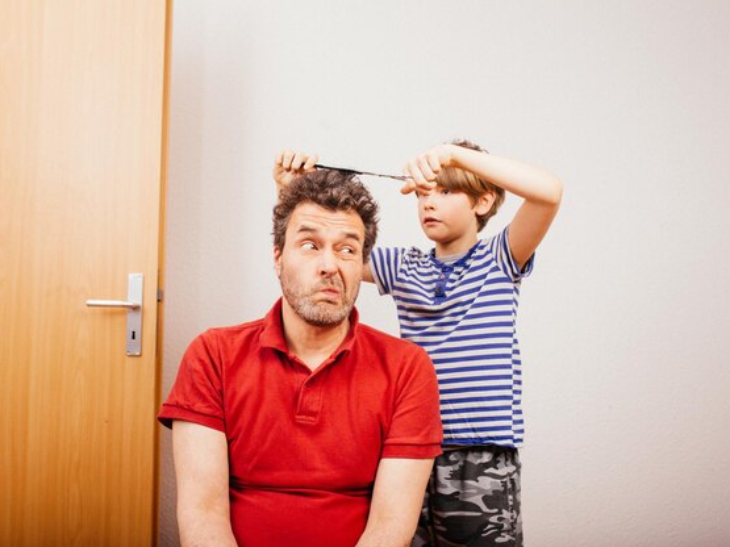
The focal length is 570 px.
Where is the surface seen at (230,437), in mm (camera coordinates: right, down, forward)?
(-274, 334, 1149)

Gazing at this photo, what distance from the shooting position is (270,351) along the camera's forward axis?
1.21m

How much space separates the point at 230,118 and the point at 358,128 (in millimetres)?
445

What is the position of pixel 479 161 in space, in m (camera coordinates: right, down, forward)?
(0.25, -0.25, 1.24)

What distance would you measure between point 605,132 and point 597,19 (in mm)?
437

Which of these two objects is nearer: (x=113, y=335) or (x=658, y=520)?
(x=113, y=335)

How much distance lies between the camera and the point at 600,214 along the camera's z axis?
7.06ft

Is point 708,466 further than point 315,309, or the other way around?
point 708,466

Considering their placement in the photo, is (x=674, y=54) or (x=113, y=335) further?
(x=674, y=54)

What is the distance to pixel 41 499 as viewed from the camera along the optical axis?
63.0 inches

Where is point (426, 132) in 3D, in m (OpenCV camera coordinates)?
(0.22, -0.51, 2.05)

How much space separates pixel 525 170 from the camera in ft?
4.05

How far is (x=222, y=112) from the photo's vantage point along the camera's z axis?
1.95 meters

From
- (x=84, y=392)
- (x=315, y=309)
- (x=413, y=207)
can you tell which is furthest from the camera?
(x=413, y=207)

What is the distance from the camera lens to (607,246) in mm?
2149

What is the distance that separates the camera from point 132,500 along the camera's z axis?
161 cm

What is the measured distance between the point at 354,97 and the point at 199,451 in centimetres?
136

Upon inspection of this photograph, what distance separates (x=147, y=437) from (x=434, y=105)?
1.46 m

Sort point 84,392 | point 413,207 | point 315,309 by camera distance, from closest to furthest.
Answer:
point 315,309
point 84,392
point 413,207

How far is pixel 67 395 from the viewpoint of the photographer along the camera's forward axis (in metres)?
1.62

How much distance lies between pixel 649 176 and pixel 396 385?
1556mm

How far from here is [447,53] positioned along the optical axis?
2.08m

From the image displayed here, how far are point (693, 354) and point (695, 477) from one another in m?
0.47
